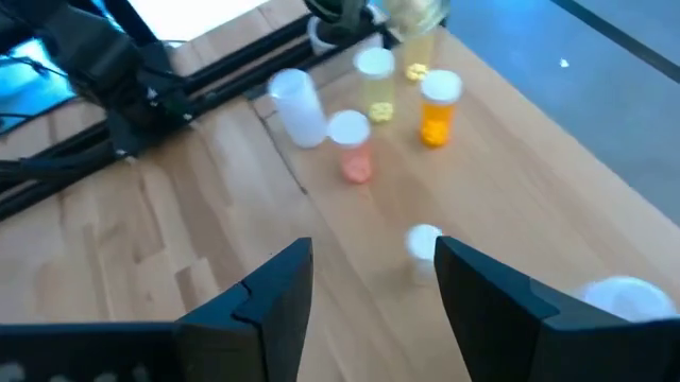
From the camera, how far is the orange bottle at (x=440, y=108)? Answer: approximately 23.2 centimeters
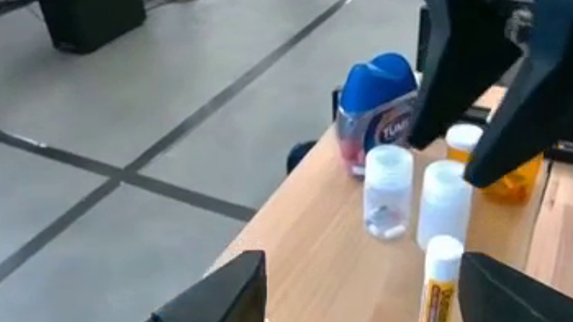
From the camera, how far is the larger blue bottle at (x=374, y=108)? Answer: approximately 39.9 centimeters
